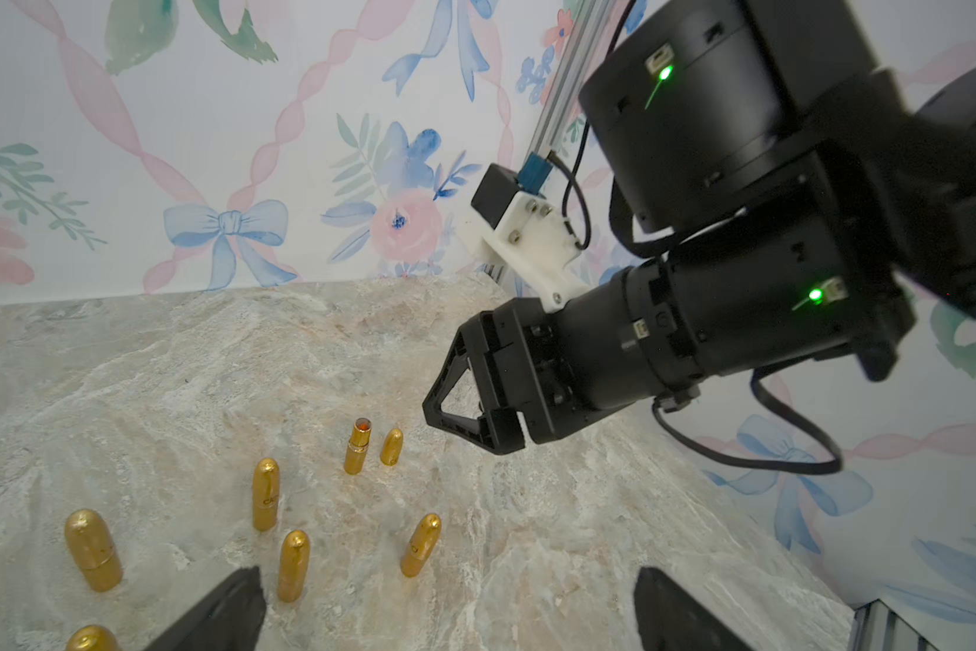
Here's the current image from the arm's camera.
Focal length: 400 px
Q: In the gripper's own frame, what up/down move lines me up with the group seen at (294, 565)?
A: Down by 147 mm.
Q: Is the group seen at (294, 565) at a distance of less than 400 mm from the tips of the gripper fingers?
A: Yes.
